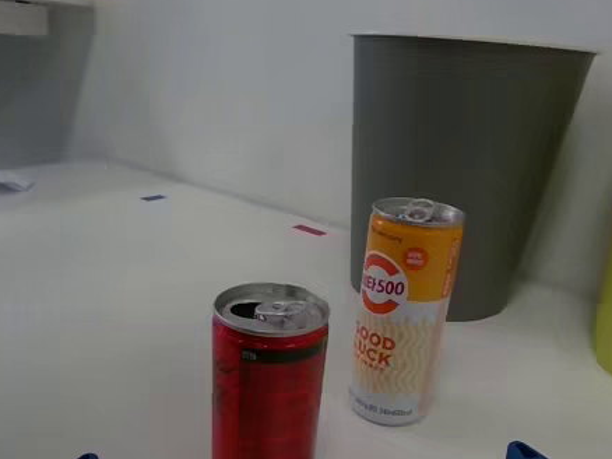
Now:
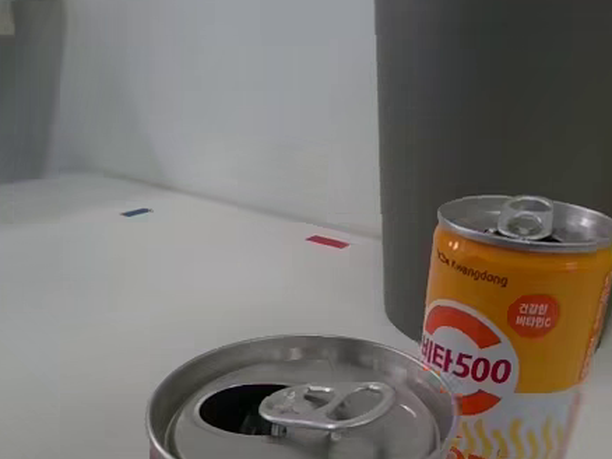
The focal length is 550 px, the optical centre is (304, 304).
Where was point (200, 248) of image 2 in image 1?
[209, 229]
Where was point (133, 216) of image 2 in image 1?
[150, 201]
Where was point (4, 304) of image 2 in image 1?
[63, 260]
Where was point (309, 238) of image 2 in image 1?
[295, 226]
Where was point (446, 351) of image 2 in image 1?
[373, 279]
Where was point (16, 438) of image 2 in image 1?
[96, 341]
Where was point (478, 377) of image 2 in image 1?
[388, 292]
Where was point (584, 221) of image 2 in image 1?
[450, 213]
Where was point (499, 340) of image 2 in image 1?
[398, 271]
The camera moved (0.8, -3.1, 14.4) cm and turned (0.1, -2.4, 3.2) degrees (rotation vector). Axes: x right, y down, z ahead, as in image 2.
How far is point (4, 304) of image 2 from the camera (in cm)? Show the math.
Same point in image 1: (63, 260)
Lens distortion: small
Without the rotation = (63, 260) rotated by (-0.1, 2.4, -3.2) degrees = (88, 274)
Disparity in x = 88 - 4 = 84 px
Pixels from centre = 88 - 304 = -216 px
Depth = (focal length × move right - pixels from centre × move ahead) / disparity = (550 × 0.8 - (-216) × 14.4) / 84 = (440 - (-3110.4)) / 84 = 3550.4 / 84 = 42.3 cm
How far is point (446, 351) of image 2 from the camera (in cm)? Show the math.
Same point in image 1: (373, 279)
Lens distortion: small
Without the rotation = (373, 279) rotated by (-0.1, 2.4, -3.2) degrees = (395, 275)
Disparity in y = 275 - 351 = -76 px
Pixels from centre = 275 - 304 = -29 px
Depth = (focal length × move down - pixels from centre × move ahead) / disparity = (550 × (-3.1) - (-29) × 14.4) / (-76) = (-1705 - (-417.6)) / (-76) = -1287.4 / (-76) = 16.9 cm
